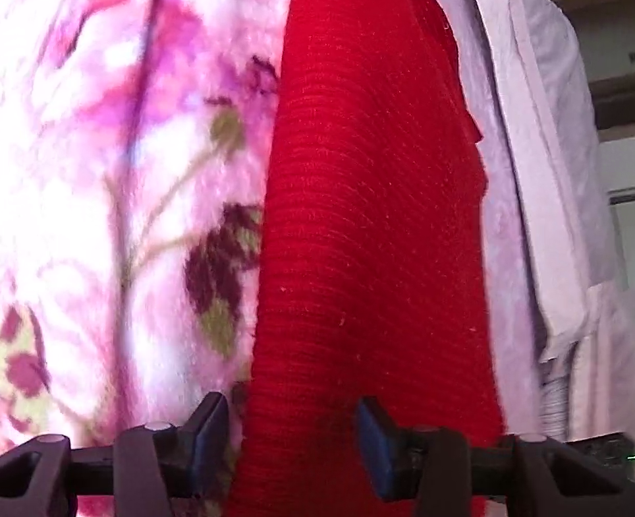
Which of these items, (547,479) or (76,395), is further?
(76,395)

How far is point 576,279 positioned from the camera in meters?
0.719

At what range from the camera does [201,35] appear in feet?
0.522

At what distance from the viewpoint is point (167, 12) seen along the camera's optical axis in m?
0.150

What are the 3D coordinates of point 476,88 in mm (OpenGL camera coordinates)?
(243, 261, -690)

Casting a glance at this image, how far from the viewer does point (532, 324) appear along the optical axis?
0.769 meters

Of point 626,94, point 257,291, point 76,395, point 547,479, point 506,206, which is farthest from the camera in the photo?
point 626,94

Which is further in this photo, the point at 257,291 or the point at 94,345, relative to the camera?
the point at 257,291

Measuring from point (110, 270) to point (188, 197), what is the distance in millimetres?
35

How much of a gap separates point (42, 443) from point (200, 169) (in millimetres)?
95

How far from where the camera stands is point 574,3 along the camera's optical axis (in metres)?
2.191

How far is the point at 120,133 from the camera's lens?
0.130m

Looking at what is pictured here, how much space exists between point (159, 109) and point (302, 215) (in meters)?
0.058

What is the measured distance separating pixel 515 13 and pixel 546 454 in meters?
0.906

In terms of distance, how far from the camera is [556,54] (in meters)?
0.806

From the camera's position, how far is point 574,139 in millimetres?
793

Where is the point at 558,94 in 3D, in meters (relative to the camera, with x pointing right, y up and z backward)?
(0.440, 0.303, -0.784)

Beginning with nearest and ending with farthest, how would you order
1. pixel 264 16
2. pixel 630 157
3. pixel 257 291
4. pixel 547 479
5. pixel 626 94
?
pixel 547 479
pixel 257 291
pixel 264 16
pixel 630 157
pixel 626 94

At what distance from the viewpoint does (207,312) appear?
0.459 ft

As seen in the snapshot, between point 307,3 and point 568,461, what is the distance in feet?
0.690

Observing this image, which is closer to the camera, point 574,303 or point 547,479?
point 547,479

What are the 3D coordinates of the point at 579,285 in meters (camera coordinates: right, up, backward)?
(0.429, -0.037, -0.720)
